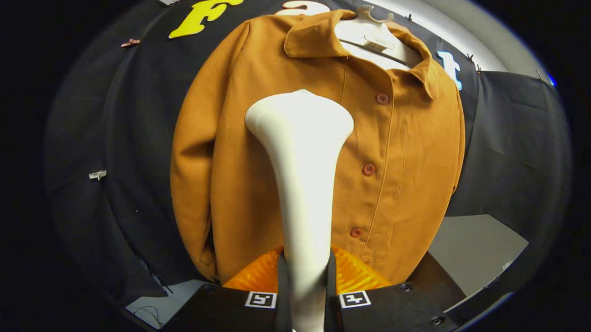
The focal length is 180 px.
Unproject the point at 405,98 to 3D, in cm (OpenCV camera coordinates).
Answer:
(14.0, -10.2, 19.1)

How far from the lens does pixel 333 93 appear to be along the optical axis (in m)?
0.187

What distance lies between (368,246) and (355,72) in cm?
26.5

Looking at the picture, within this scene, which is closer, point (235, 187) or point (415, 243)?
point (235, 187)

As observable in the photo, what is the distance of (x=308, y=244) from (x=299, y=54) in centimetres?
21.5

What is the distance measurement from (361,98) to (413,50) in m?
0.175

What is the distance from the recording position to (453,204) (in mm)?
748

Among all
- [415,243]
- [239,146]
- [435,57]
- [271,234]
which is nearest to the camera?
[239,146]

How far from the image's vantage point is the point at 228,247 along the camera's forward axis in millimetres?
196

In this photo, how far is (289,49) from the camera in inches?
6.79

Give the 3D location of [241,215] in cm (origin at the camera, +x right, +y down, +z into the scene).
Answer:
(-6.2, 6.4, 19.4)

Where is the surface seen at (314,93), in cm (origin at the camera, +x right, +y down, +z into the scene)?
(1.9, -9.3, 18.7)

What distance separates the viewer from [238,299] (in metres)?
0.059

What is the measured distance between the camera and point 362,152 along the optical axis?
201 millimetres

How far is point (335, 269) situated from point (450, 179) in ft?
0.851

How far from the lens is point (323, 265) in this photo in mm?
103

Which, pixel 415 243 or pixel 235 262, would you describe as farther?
pixel 415 243

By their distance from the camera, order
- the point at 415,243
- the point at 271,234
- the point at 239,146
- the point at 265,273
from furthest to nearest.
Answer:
the point at 415,243 → the point at 271,234 → the point at 239,146 → the point at 265,273

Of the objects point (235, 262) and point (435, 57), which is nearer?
point (235, 262)

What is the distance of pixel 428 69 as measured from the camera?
0.556 feet

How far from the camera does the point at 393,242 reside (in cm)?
22.8

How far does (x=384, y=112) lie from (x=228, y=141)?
182 mm
